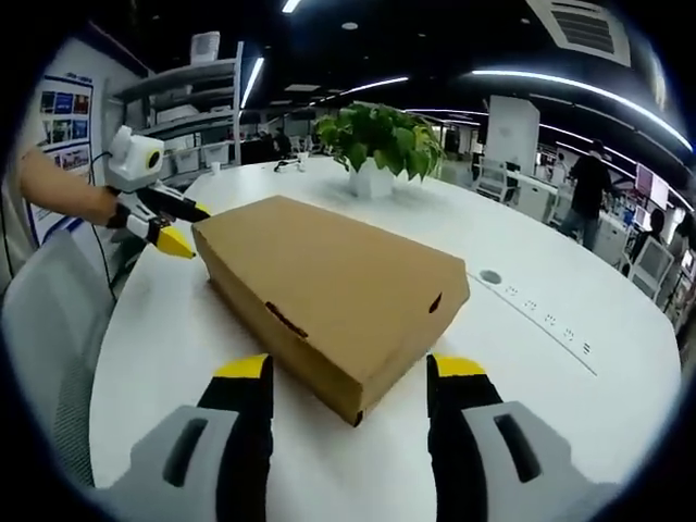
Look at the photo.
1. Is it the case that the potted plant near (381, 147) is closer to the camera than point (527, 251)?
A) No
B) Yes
A)
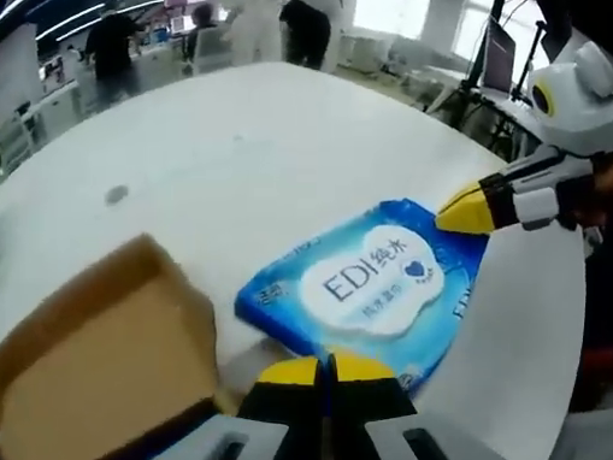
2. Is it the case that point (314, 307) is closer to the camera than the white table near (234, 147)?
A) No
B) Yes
B)
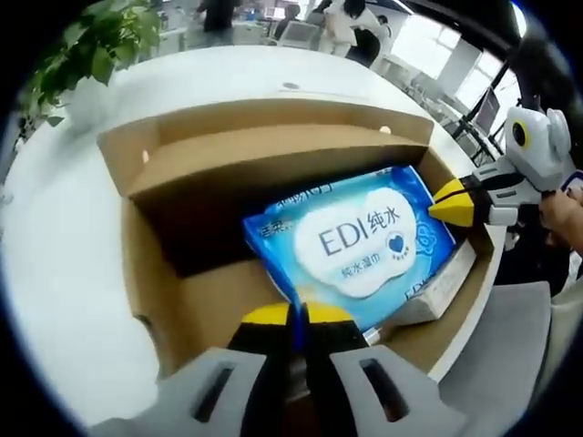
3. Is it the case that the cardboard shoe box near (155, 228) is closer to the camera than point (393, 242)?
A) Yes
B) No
A)
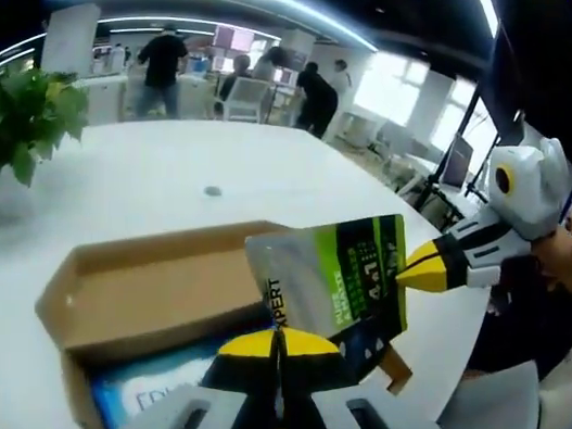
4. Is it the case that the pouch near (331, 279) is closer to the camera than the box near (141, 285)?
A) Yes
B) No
A)
